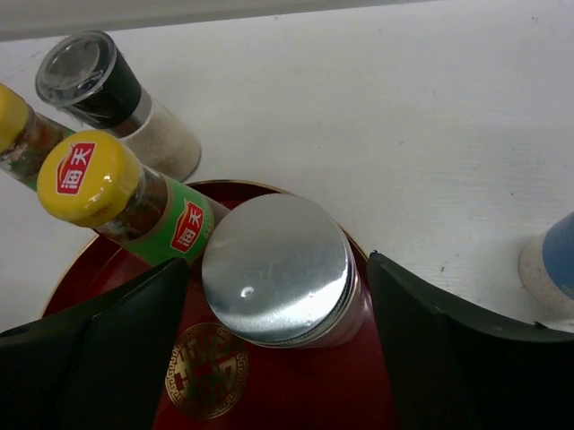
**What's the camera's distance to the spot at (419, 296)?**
~94 millimeters

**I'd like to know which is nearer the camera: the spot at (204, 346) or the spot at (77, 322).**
The spot at (77, 322)

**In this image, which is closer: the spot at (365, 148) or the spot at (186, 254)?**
The spot at (186, 254)

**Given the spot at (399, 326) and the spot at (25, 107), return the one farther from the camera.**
The spot at (25, 107)

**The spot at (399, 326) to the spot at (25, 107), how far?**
~172 millimeters

